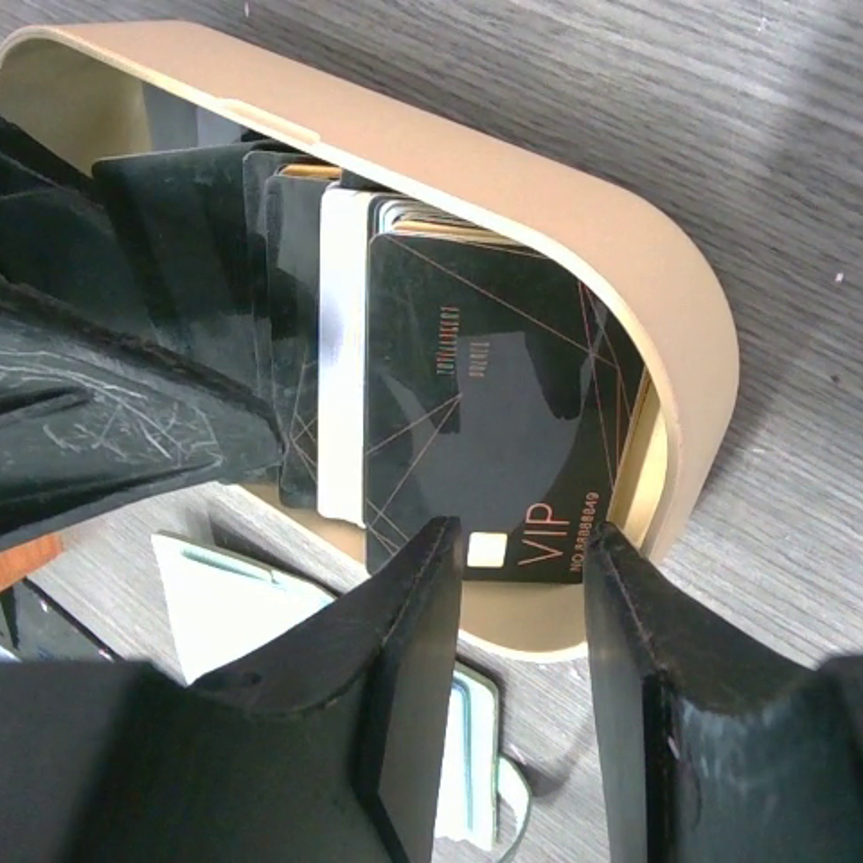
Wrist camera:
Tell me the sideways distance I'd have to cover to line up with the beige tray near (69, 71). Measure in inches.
Left 4.2 inches

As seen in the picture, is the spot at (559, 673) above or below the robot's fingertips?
Below

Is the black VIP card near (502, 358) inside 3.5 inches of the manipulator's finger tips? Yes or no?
Yes

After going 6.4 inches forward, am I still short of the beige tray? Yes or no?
No

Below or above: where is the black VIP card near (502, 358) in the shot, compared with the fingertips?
Above

